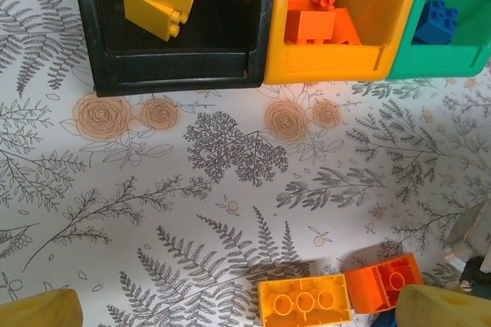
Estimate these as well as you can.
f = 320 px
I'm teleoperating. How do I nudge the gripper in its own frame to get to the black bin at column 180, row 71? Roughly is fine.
4 cm left, 5 cm up, 16 cm forward
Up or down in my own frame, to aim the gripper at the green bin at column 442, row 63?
Up
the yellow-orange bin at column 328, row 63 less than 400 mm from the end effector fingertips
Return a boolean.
True
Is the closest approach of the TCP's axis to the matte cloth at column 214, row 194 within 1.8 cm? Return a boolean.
False
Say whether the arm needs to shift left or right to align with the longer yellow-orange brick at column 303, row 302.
Right
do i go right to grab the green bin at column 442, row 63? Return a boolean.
True
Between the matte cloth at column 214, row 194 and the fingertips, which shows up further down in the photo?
The fingertips
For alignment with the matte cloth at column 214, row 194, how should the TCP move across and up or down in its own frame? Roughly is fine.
2 cm left, 4 cm down
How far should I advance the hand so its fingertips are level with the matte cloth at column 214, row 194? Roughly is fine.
14 cm
